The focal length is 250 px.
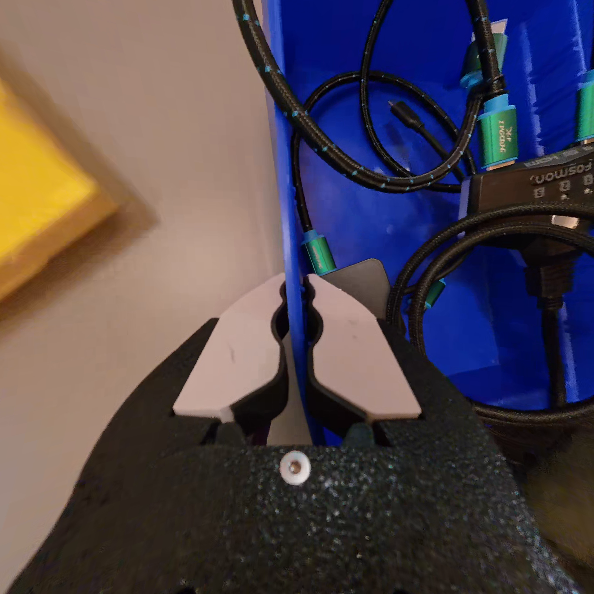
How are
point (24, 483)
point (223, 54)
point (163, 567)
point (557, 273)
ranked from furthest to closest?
point (223, 54)
point (24, 483)
point (557, 273)
point (163, 567)

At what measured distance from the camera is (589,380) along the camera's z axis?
165 mm

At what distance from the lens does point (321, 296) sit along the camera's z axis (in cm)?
10.6

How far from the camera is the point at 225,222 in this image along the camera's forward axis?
210 mm

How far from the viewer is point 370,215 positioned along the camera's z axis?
0.204 meters

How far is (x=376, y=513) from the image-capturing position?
0.142 ft

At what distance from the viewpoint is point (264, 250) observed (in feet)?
0.698

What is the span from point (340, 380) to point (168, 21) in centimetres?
31.8

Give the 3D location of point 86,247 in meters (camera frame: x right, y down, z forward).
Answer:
(-0.166, -0.039, 0.196)

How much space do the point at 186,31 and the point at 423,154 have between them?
228 millimetres

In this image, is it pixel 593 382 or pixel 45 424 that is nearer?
pixel 593 382

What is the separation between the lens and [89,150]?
0.655 feet

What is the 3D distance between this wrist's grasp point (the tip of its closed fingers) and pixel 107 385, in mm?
173

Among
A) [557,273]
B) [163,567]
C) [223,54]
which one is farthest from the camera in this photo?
[223,54]

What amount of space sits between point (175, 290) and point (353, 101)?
20.7cm

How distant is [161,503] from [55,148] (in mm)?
211

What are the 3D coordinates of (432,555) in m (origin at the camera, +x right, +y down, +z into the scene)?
(0.021, 0.041, 0.039)

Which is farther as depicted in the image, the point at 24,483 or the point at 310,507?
the point at 24,483

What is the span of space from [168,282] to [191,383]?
156 millimetres

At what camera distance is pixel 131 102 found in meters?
0.205

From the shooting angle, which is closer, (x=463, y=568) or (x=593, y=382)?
(x=463, y=568)

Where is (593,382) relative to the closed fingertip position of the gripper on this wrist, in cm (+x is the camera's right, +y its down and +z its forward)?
(19.5, 6.7, 2.0)

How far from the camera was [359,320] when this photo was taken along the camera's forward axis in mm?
93

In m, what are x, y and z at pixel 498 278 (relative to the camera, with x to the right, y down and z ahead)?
(0.170, -0.016, 0.211)

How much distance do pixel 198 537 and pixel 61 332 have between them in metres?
0.222

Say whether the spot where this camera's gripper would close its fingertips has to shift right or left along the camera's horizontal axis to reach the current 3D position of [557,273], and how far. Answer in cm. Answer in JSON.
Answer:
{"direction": "right", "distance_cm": 15.2}

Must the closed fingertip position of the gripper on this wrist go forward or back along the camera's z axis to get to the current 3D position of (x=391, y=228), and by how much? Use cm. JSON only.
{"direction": "forward", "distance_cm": 6.3}
